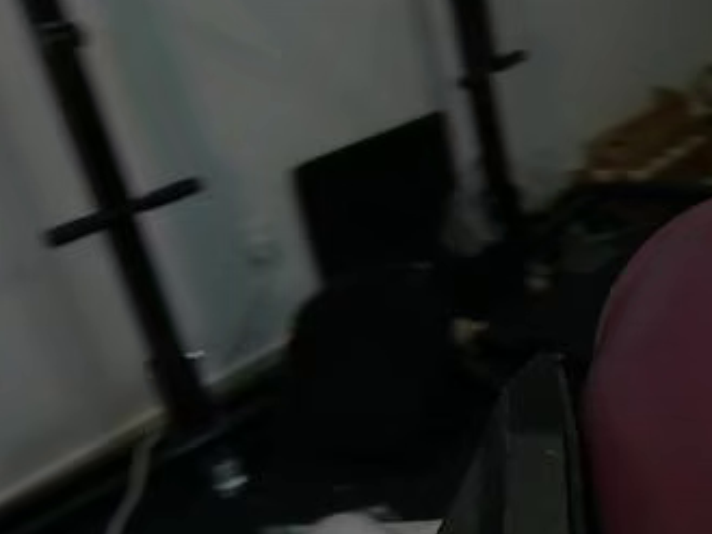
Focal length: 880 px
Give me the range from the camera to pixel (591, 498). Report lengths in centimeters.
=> 7.3 cm
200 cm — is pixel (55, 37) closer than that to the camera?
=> yes
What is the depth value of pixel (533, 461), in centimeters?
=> 7.7 cm
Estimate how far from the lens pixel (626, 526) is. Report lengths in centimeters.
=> 6.6 cm
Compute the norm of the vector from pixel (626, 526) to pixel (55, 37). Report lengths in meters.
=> 1.414 m
